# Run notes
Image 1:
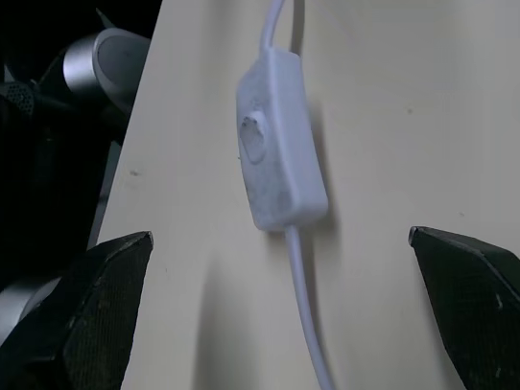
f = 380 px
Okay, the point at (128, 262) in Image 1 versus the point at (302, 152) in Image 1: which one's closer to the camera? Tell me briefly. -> Closer: the point at (128, 262) in Image 1
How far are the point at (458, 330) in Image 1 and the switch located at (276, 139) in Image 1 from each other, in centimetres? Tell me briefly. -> I get 6.7 centimeters.
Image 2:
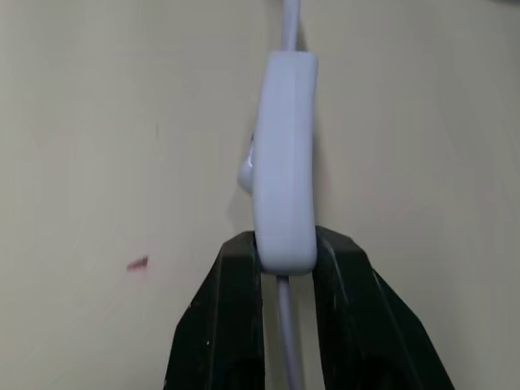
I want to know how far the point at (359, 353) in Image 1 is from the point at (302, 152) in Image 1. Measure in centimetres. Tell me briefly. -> Roughly 6.4 centimeters in a straight line.
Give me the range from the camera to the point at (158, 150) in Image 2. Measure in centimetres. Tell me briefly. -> 12.7 centimeters or so.
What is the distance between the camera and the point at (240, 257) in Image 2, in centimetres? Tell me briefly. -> Maybe 7.6 centimeters.
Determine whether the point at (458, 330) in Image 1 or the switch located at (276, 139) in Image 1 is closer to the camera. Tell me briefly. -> It's the point at (458, 330) in Image 1.
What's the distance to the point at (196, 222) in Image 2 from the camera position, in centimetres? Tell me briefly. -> 11.7 centimeters, roughly.
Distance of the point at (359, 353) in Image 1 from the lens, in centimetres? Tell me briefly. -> Its depth is about 11.5 centimeters.
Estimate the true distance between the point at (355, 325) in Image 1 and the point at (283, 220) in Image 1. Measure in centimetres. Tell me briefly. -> Roughly 4.2 centimeters in a straight line.
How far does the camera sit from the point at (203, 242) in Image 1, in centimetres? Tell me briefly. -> 14.6 centimeters, roughly.
